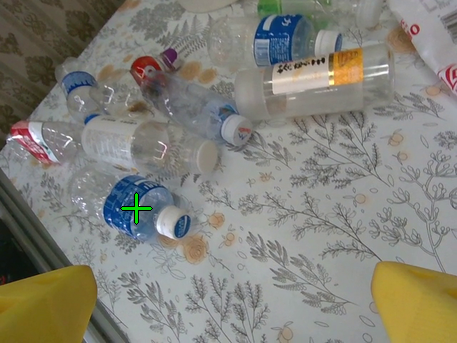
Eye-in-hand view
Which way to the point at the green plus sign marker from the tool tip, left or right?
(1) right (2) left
2
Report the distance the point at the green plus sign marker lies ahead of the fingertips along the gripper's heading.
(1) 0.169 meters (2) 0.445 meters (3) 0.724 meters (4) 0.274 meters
1
